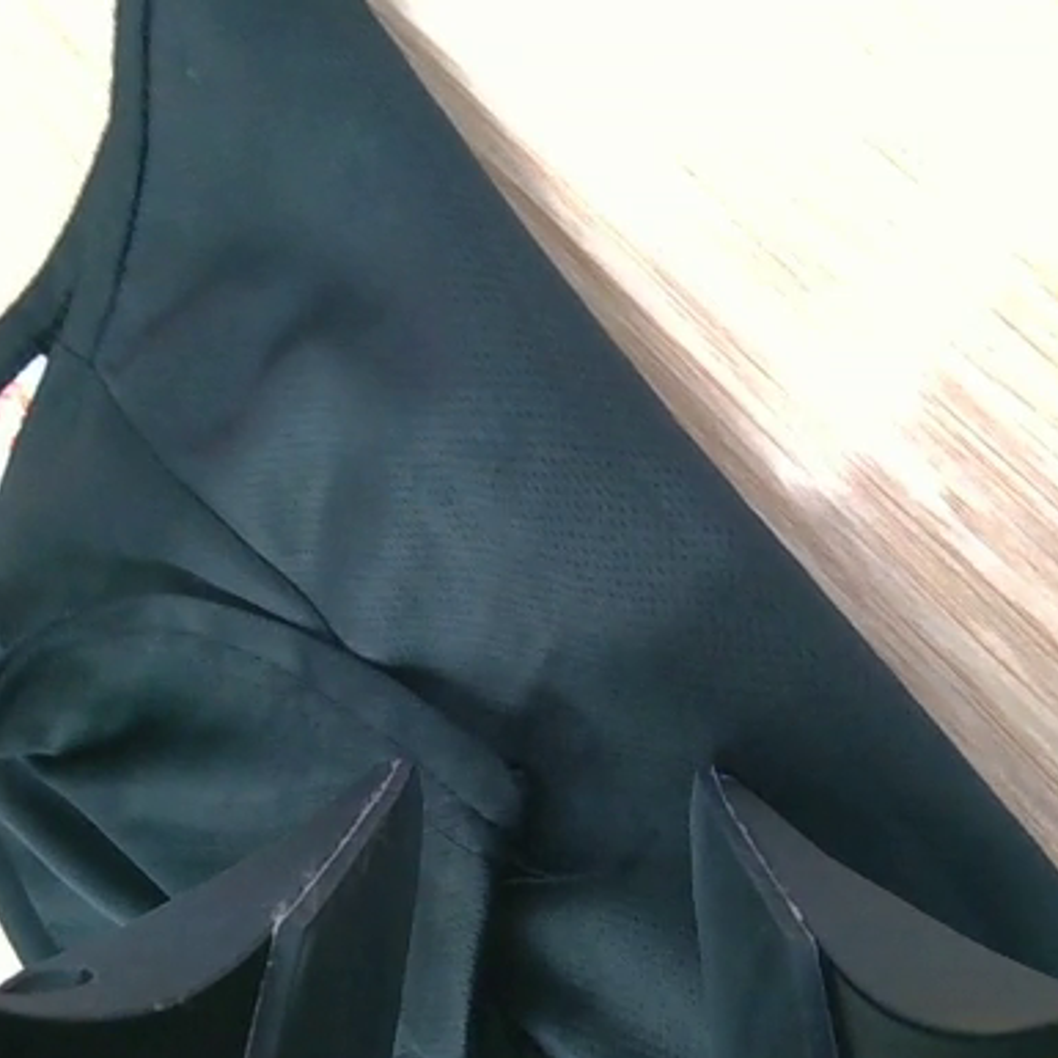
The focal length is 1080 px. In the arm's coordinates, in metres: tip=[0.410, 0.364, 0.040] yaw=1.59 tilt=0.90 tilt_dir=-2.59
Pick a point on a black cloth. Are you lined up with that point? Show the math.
Black cloth: pixel (342, 507)
Where the gripper would land if lowered straight down: (591, 772)
Offset right in the image ≈ -0.045 m
Offset up in the image ≈ 0.038 m
Image right, in the arm's axes = (cos(yaw), sin(yaw)) = (cos(1.59), sin(1.59)) = (-0.019, 1.000)
Image up, in the arm's axes = (-sin(yaw), cos(yaw)) = (-1.000, -0.019)
Move = offset right * image right + offset up * image up = -0.045 * (-0.019, 1.000) + 0.038 * (-1.000, -0.019) = (-0.037, -0.046) m
New position = tip + move = (0.410, 0.364) + (-0.037, -0.046) = (0.373, 0.318) m
Distance to move = sqrt((-0.037)^2 + (-0.046)^2) = 0.059 m
Lined up (within 0.02 m)? 0.059 >= 0.02, so no
